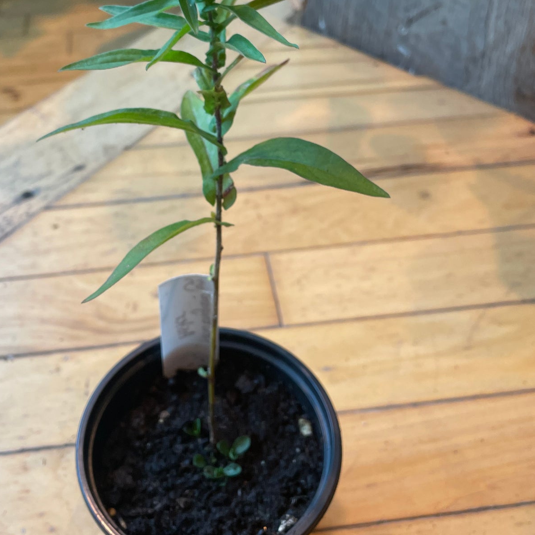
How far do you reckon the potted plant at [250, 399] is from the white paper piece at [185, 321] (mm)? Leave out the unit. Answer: 52
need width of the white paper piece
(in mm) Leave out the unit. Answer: 22
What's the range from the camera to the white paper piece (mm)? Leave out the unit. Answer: 417
